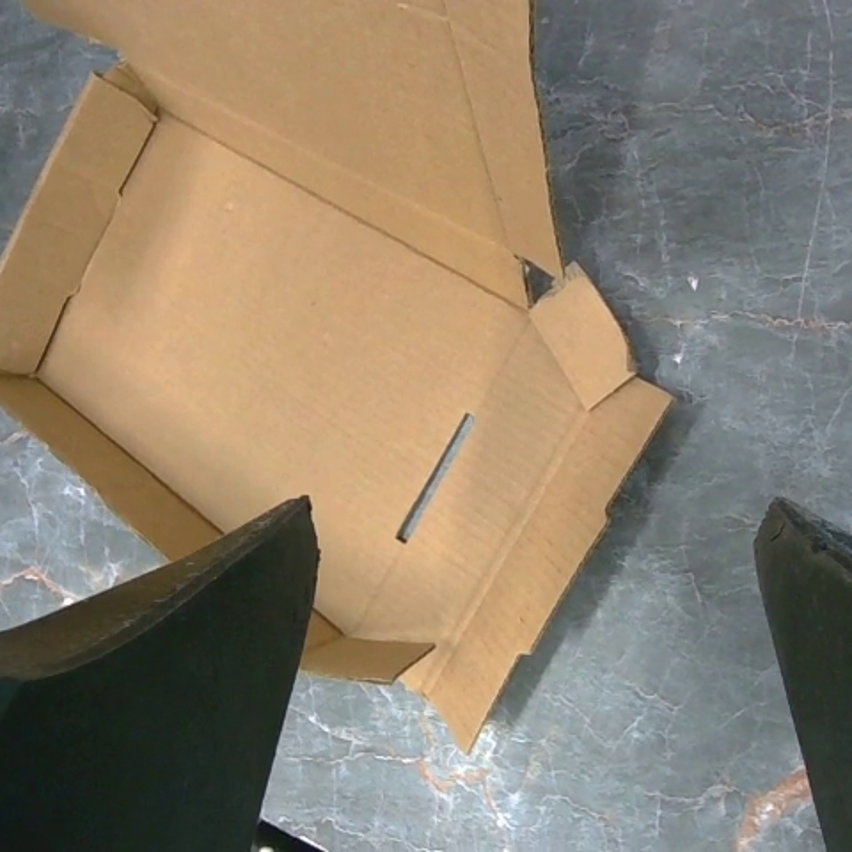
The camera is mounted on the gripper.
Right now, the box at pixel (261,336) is 18.3cm from the gripper tips.
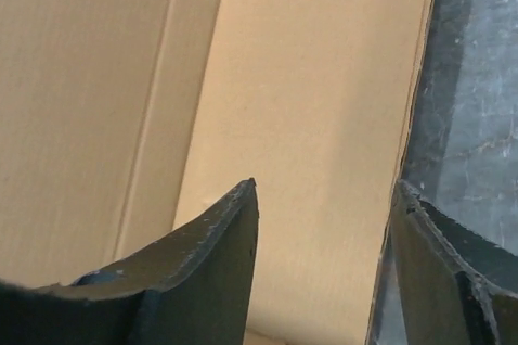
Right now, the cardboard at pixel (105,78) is 14.4cm from the gripper tips.
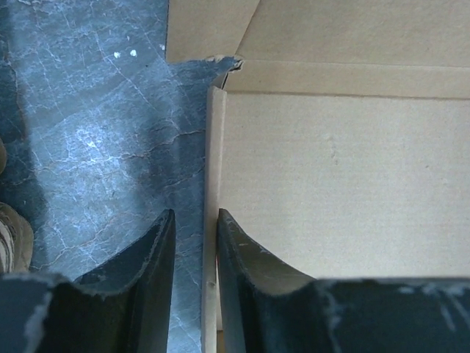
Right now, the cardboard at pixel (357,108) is 9.6cm from the gripper tips.
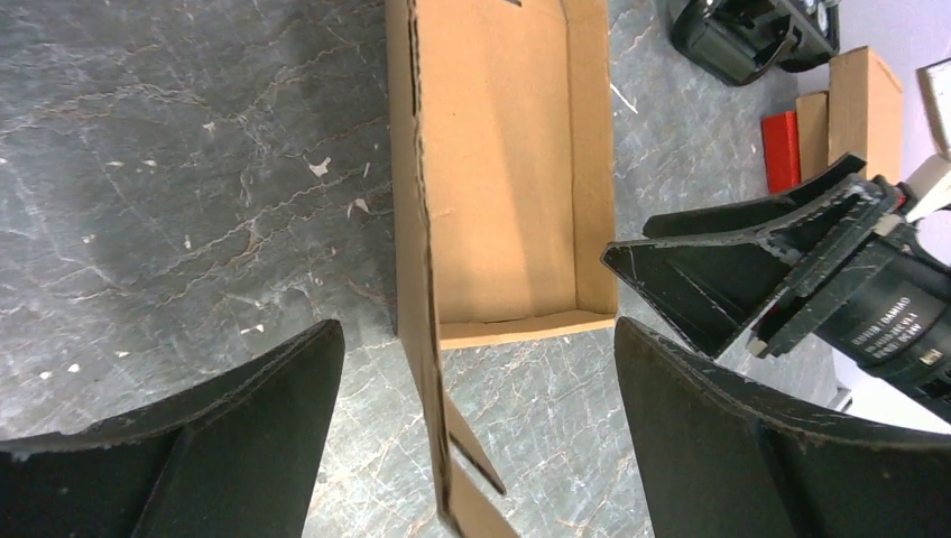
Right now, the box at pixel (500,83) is 18.7cm from the gripper tips.
